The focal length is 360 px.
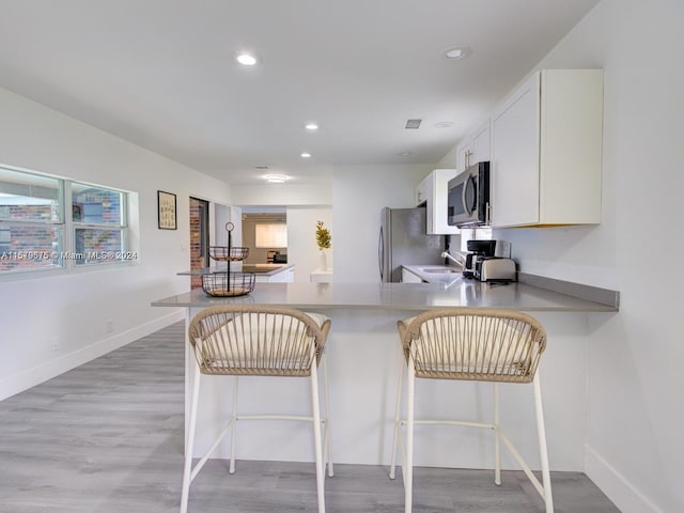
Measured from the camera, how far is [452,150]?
4.34 metres

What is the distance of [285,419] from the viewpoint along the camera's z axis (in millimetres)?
1819

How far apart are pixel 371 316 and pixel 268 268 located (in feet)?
9.53

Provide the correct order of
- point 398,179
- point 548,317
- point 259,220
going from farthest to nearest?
point 259,220 > point 398,179 > point 548,317

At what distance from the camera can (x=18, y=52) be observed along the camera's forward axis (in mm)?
2139

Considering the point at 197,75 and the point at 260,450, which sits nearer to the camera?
the point at 260,450

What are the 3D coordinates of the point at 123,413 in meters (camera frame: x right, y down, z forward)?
(-1.53, 1.10, 2.52)

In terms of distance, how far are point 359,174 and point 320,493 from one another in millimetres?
4492

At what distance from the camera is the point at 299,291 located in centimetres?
208

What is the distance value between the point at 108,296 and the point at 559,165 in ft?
13.8

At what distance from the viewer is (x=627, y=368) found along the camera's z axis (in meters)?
1.54

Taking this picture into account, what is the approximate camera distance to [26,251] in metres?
2.98

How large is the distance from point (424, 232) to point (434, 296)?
285 centimetres

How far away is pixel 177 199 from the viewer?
205 inches

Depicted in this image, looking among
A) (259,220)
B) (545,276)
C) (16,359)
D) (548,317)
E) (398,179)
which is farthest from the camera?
(259,220)

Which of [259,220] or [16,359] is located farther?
[259,220]

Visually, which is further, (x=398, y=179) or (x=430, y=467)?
(x=398, y=179)

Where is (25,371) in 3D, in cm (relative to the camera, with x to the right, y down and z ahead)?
(-256, 93, 290)

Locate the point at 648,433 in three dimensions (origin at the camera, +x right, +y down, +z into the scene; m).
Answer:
(1.23, 0.71, 1.45)

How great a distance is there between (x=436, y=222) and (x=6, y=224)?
3.80 metres

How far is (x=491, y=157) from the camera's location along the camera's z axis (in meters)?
2.28

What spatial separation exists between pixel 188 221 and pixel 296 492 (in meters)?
4.68

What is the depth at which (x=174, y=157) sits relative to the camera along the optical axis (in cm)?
481
